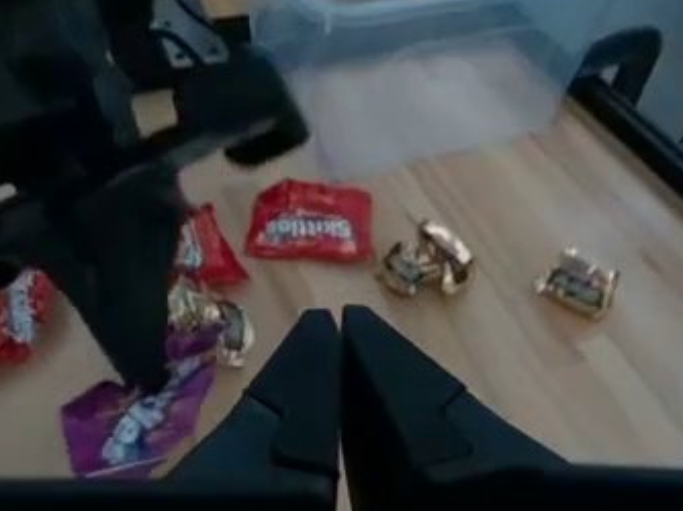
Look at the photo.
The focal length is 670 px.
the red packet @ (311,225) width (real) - 8.1 centimetres
